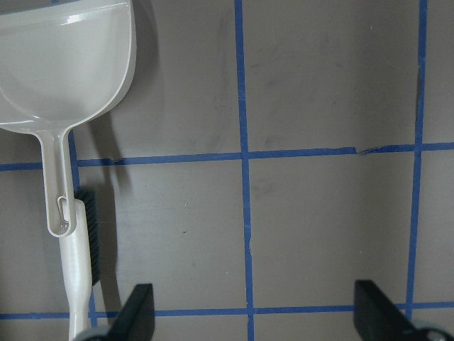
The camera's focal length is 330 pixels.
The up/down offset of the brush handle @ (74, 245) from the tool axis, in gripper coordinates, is 0.06 m down.
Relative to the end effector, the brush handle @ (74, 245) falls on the left.
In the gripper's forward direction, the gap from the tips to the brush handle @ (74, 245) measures 0.26 m.
